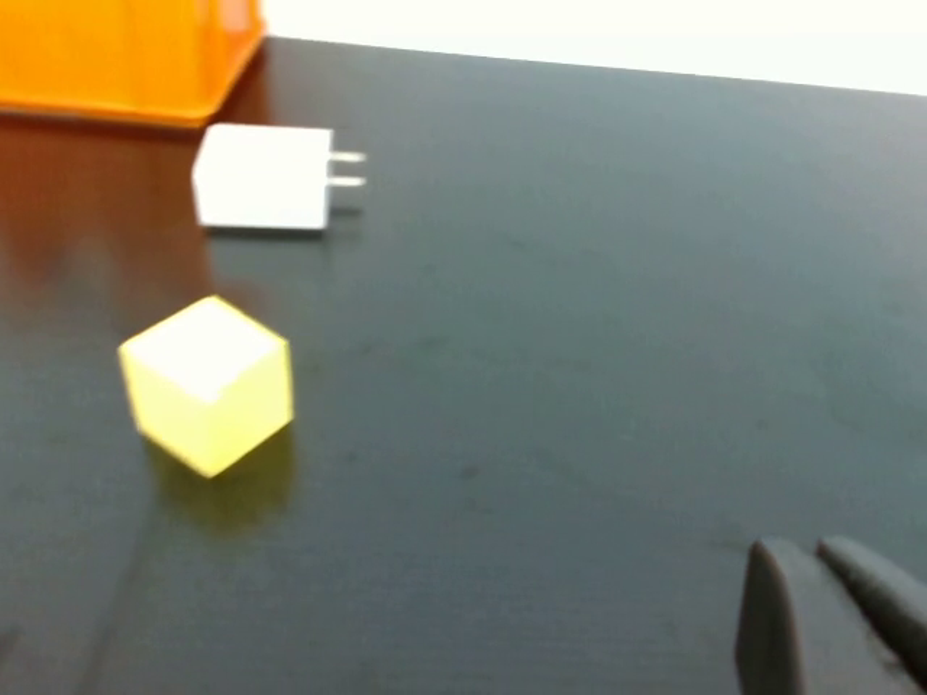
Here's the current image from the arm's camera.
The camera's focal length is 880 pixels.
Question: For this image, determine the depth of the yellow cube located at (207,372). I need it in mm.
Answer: Around 265mm

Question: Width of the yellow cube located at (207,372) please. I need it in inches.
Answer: Around 2.3in

